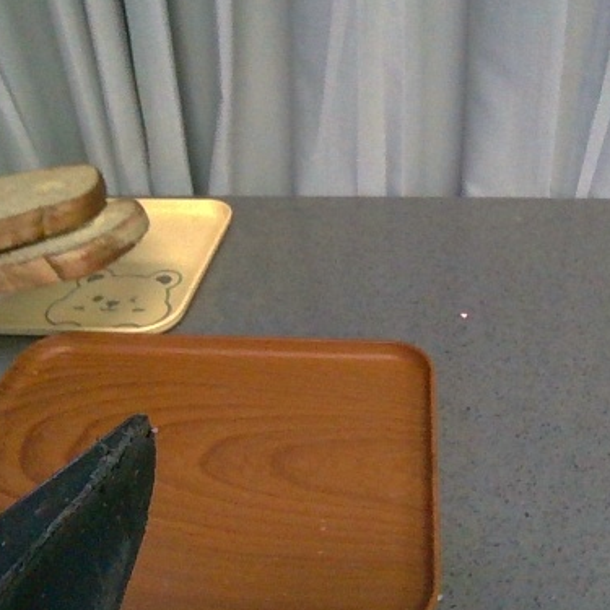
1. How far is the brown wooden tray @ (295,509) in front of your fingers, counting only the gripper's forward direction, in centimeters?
18.6
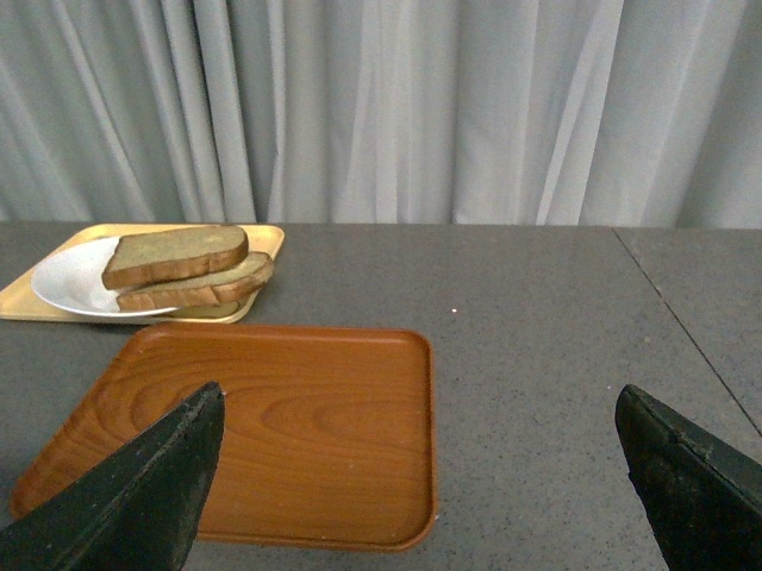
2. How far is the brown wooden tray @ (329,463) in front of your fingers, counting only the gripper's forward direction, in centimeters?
17.6
